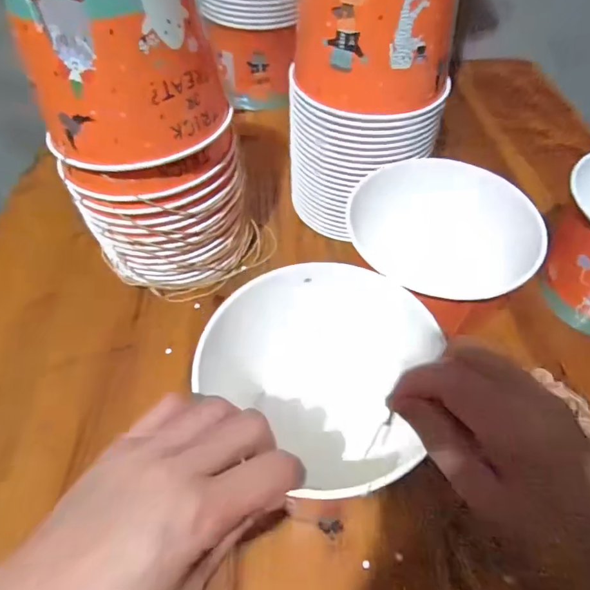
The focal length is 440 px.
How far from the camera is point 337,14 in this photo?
0.35 meters

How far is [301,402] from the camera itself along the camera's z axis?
0.41 m

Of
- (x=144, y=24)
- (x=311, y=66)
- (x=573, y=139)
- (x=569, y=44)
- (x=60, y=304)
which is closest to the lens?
(x=144, y=24)

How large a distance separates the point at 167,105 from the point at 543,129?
0.60 metres

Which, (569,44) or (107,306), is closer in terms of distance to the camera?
(107,306)

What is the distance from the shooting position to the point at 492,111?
717 mm

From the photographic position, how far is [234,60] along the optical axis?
65.6 centimetres

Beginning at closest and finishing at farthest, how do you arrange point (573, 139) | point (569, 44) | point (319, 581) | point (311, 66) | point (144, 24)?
point (144, 24) → point (319, 581) → point (311, 66) → point (573, 139) → point (569, 44)

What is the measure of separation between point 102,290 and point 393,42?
388 mm

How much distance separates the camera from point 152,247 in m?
0.44

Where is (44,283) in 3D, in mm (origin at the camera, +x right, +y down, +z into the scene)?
(-273, -15, 502)

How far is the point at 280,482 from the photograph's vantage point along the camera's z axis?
0.22 metres

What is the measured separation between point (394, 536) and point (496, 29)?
0.90 metres

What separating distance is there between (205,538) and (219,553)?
28mm

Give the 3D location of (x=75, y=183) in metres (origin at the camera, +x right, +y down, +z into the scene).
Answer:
(-0.196, -0.101, 0.402)

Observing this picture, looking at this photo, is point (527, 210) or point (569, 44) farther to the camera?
point (569, 44)

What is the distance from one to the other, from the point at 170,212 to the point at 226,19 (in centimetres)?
37.3

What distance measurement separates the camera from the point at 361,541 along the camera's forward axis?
1.159 ft

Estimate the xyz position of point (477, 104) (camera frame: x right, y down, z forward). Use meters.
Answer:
(0.316, -0.331, 0.725)

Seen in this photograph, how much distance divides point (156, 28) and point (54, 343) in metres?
0.32

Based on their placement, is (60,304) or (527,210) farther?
(60,304)

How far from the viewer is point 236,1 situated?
0.60 m

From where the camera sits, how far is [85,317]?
48.1 centimetres
